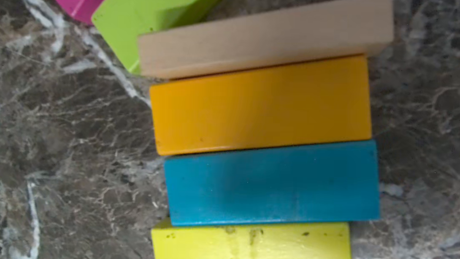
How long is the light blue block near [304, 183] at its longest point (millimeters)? approx. 88 millimeters
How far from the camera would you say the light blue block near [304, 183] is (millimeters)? approx. 114 millimeters
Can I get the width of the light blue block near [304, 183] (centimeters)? approx. 2.9 centimeters
